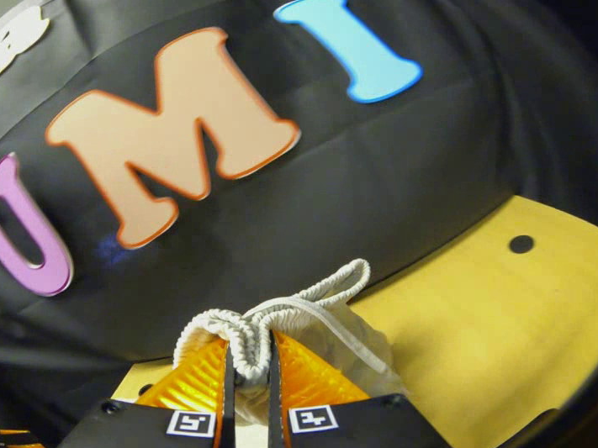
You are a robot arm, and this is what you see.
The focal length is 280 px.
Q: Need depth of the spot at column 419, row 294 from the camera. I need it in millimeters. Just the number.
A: 411
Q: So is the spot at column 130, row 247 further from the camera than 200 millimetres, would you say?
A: yes
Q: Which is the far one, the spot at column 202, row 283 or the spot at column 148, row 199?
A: spot at column 202, row 283
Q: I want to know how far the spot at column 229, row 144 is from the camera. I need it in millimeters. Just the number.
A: 352
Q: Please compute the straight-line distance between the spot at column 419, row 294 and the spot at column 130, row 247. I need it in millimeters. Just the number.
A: 487
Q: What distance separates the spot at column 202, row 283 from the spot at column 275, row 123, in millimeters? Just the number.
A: 318
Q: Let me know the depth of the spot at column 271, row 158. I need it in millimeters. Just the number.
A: 375
